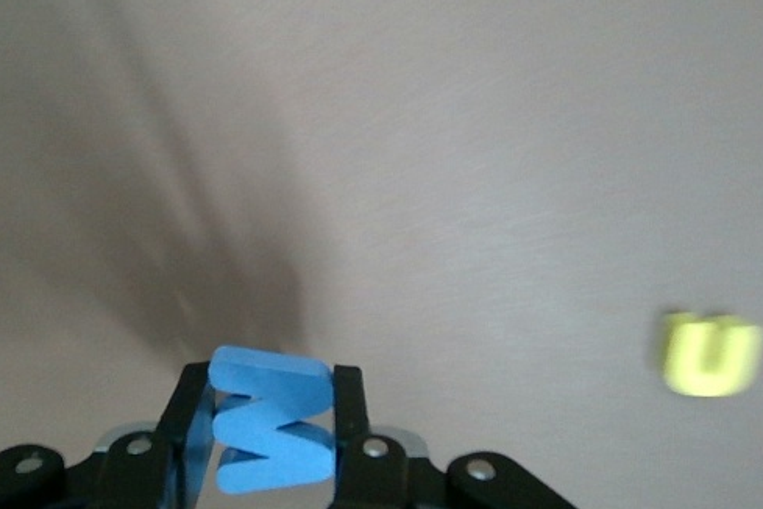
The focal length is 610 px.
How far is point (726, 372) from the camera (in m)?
0.185
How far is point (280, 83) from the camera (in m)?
0.168
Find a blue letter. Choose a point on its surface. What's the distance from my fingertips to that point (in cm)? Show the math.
Where the fingertips would meet: at (272, 419), depth ≈ 16.4 cm
Blue letter: at (269, 423), depth ≈ 15.0 cm
Forward = object depth - fingertip depth = 15.0 - 16.4 = -1.4 cm
Right of the fingertips ≈ 0.0 cm
Down from the fingertips ≈ -0.4 cm
Straight-line distance = sqrt(forward^2 + right^2 + down^2) = sqrt((-1.4)^2 + 0.0^2 + (-0.4)^2) = 1.5 cm
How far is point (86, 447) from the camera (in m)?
0.185
